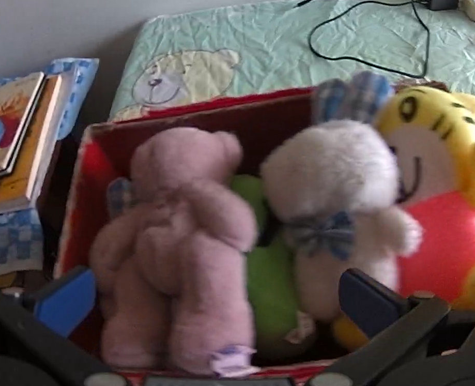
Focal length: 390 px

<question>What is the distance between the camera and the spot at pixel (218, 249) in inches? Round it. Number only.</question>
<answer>8</answer>
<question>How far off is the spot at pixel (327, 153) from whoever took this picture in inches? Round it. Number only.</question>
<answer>8</answer>
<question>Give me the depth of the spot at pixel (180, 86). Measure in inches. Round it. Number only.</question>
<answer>20</answer>
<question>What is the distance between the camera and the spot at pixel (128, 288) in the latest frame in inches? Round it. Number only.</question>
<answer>8</answer>
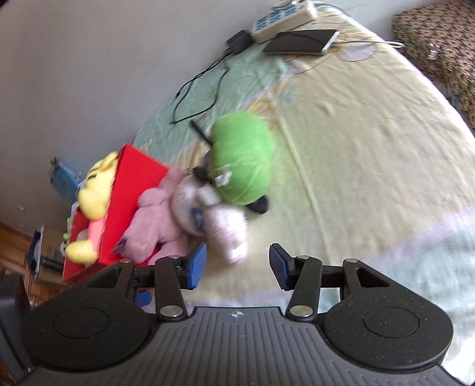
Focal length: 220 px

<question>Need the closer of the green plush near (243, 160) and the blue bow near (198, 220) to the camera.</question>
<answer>green plush</answer>
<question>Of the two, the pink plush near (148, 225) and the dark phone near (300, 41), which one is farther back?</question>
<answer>dark phone</answer>
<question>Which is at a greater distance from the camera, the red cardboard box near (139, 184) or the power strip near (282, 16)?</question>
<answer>power strip</answer>
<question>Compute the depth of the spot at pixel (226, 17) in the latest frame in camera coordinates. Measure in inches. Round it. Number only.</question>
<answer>18</answer>
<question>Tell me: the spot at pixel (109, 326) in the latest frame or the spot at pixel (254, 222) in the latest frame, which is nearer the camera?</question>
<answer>spot at pixel (109, 326) in the latest frame</answer>
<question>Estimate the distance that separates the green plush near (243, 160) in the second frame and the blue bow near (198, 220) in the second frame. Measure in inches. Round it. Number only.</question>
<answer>3</answer>
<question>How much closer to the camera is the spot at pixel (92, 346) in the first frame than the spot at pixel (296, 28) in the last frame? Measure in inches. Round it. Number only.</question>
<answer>5</answer>
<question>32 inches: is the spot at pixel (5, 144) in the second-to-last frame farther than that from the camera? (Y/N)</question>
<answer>N</answer>
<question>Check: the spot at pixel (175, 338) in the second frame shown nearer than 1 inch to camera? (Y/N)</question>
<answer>N</answer>
